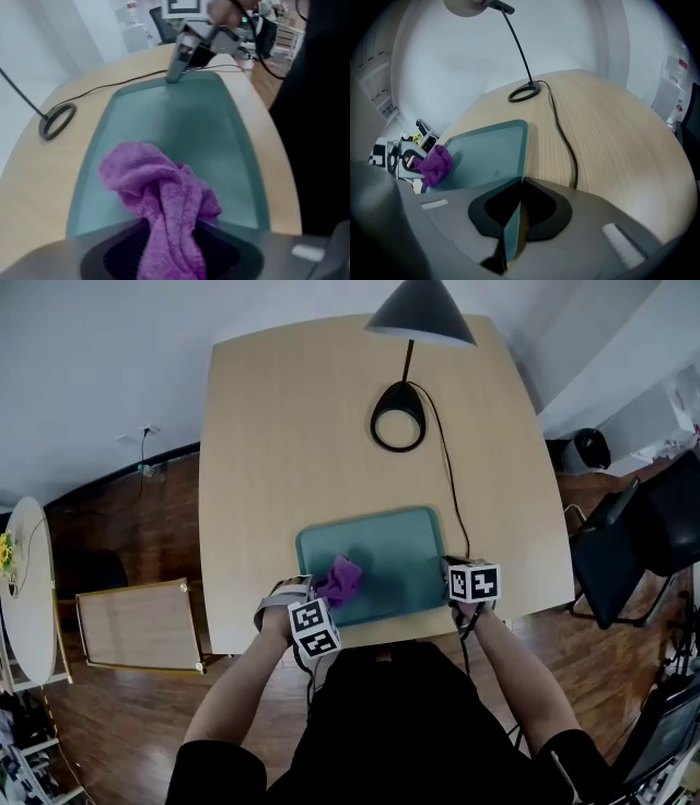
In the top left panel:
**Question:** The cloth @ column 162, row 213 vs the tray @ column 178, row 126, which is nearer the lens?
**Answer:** cloth

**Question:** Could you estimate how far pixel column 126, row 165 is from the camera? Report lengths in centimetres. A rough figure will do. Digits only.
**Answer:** 11

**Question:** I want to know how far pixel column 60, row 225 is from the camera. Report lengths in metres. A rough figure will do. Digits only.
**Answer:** 0.11

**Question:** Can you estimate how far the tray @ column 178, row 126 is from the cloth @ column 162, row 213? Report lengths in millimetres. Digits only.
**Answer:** 129

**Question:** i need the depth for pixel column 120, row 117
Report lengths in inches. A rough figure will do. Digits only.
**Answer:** 9

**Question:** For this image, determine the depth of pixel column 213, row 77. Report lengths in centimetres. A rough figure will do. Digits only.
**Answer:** 25

